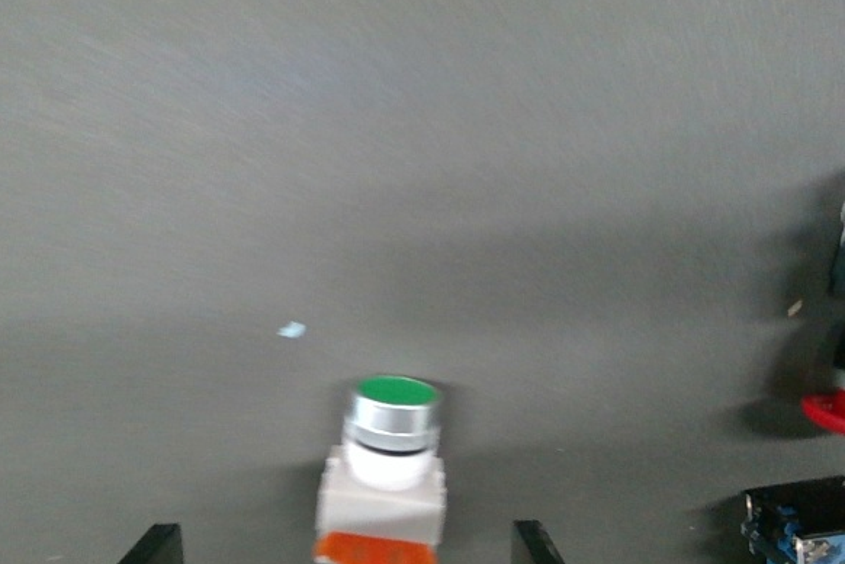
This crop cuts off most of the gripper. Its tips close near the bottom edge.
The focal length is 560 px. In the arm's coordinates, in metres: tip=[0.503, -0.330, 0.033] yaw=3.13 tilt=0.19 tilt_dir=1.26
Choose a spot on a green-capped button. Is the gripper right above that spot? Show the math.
Green-capped button: pixel (385, 478)
Spot straight below the gripper: (353, 537)
Error right in the picture ≈ 0.011 m
Error up in the picture ≈ 0.019 m
Picture right, in the arm's axes = (cos(yaw), sin(yaw)) = (cos(3.13), sin(3.13)) = (-1.000, 0.012)
Picture up, in the arm's axes = (-sin(yaw), cos(yaw)) = (-0.012, -1.000)
Move = error right × picture right + error up × picture up = 0.011 × (-1.000, 0.012) + 0.019 × (-0.012, -1.000) = (-0.011, -0.019) m
Target = tip + move = (0.503, -0.330) + (-0.011, -0.019) = (0.492, -0.349) m
Length of the move = √((-0.011)² + (-0.019)²) = 0.022 m
Lined up (within 0.02 m)? 0.022 ≥ 0.02, so no
